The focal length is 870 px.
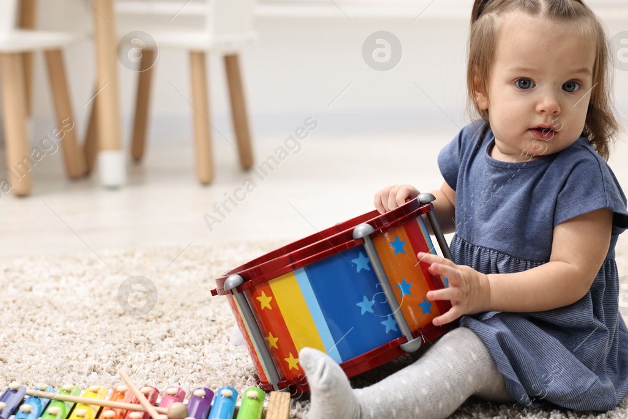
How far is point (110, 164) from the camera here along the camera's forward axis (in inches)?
77.1

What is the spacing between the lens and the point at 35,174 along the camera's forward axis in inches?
84.0

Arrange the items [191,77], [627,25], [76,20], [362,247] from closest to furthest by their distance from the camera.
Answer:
[362,247] → [191,77] → [76,20] → [627,25]

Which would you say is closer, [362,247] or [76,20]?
[362,247]

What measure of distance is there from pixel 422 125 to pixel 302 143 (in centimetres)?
58

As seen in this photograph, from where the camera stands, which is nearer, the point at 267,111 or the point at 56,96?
the point at 56,96

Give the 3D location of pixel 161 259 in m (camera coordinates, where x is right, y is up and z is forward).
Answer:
(-0.25, -0.08, 1.40)

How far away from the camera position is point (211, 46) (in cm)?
196

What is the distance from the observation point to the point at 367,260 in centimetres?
84

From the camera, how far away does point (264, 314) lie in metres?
0.84

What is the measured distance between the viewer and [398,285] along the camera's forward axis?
33.8 inches

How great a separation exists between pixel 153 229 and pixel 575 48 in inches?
37.8

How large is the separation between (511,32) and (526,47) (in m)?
0.03

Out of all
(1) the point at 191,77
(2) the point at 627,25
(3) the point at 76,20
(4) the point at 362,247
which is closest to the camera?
(4) the point at 362,247

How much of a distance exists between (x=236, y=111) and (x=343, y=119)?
85 cm

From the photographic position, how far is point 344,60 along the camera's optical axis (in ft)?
9.60

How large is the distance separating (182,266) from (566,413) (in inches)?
26.4

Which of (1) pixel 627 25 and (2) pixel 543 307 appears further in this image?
(1) pixel 627 25

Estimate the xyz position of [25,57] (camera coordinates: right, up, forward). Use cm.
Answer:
(-77, 41, 225)

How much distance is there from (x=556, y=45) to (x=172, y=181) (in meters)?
1.35

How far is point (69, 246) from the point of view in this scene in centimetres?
147

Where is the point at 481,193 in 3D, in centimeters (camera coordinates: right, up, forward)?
(18, 2, 96)

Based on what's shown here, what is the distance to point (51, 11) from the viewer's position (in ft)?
8.20
